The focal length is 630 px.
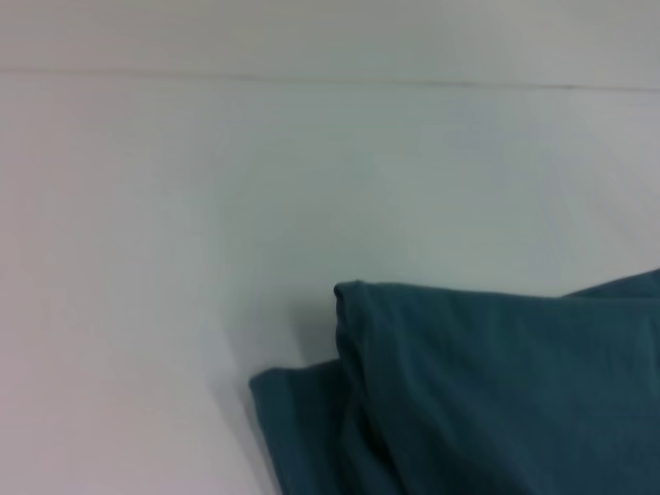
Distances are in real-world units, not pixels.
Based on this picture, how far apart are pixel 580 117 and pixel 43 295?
41.1cm

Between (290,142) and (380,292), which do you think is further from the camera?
(290,142)

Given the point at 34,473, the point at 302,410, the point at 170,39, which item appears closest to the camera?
the point at 34,473

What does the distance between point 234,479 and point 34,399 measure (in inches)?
2.99

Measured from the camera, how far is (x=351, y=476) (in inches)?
9.31

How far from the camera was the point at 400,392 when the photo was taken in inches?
9.64

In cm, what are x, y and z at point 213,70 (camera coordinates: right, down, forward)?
(-6.6, -10.9, 38.1)

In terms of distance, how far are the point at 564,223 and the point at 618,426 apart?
0.478 ft

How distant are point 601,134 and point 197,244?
0.34m

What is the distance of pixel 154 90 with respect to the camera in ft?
1.15

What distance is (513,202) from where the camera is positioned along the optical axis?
0.39 m

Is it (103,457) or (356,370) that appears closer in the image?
(103,457)

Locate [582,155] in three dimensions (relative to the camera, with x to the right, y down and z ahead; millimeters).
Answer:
(186, -69, 455)

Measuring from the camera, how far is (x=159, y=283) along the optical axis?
27.1cm

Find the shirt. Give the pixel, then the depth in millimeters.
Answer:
(496, 392), 272 millimeters

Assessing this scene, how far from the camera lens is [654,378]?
1.060ft

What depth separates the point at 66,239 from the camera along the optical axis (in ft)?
0.89

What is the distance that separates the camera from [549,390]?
28.5 cm
